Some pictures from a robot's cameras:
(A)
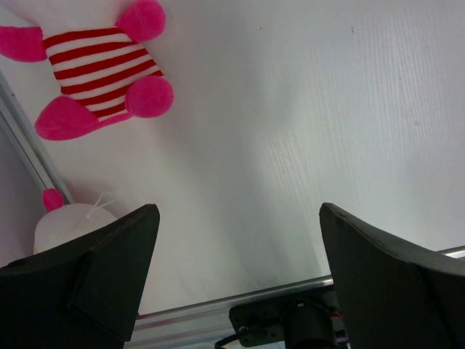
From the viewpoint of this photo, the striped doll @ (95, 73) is 22.7 centimetres away.
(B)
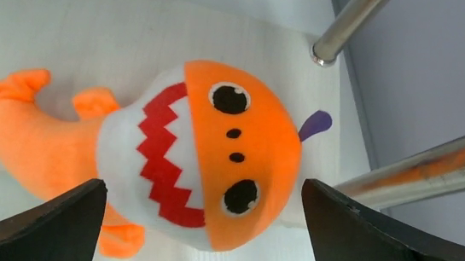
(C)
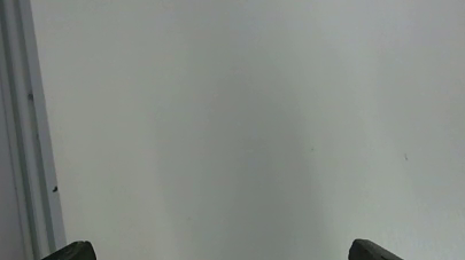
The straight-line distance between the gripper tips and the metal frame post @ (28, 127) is 43.8 centimetres.
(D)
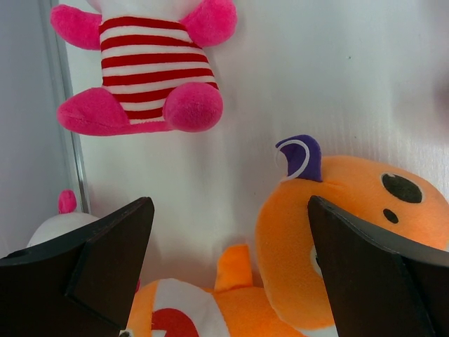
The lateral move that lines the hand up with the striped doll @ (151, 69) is 5.5 centimetres left.
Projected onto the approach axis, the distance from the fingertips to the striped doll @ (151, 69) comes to 9.0 centimetres.
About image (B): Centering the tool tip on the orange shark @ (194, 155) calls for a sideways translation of 0.5 centimetres left.
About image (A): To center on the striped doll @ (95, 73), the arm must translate left.
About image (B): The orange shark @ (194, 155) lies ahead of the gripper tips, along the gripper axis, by 2.1 centimetres.
